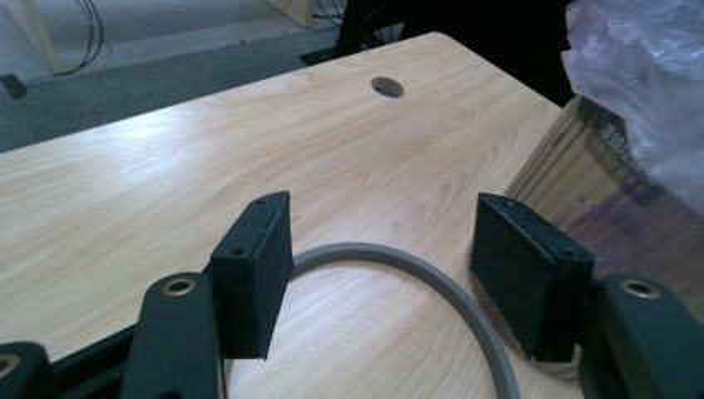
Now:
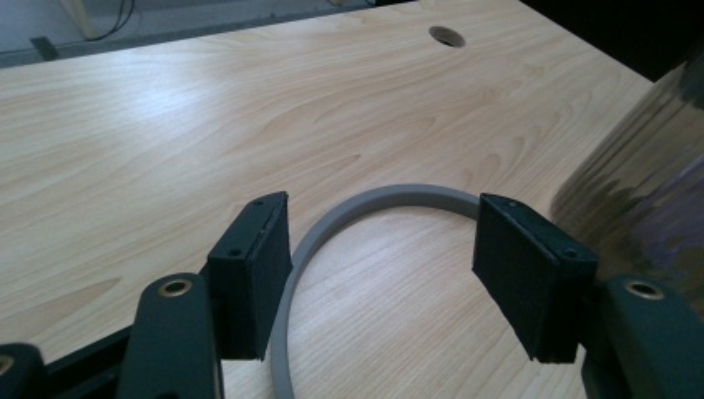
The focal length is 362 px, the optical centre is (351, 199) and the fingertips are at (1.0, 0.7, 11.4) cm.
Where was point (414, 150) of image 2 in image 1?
[348, 206]
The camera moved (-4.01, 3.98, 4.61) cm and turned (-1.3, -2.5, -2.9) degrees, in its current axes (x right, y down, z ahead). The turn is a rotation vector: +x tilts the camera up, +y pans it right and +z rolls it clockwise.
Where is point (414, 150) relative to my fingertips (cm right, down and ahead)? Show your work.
In image 1: (348, 206)
Lens distortion: small
Without the rotation = (348, 206) rotated by (1.3, 2.5, 2.9) degrees = (364, 198)
Disparity in x = 364 - 414 = -50 px
Pixels from centre = 364 - 351 = 13 px
Depth = (focal length * move right - pixels from centre * move ahead) / disparity = (362 * (-4.01) - 13 * 4.61) / (-50) = (-1451.62 - 59.93) / (-50) = -1511.55 / (-50) = 30.2 cm
Right of the camera = (x - centre x) * depth / focal length = (414 - 351) * 30.2 / 362 = 5.3 cm
Down from the camera = (y - centre y) * depth / focal length = (150 - 199) * 30.2 / 362 = -4.1 cm
From the fingertips = (right, down, depth) - fingertips = (5.3, -4.1, 30.2) - (1.0, 0.7, 11.4) = (4.3, -4.8, 18.8) cm
Is that point where the fingertips would close? no
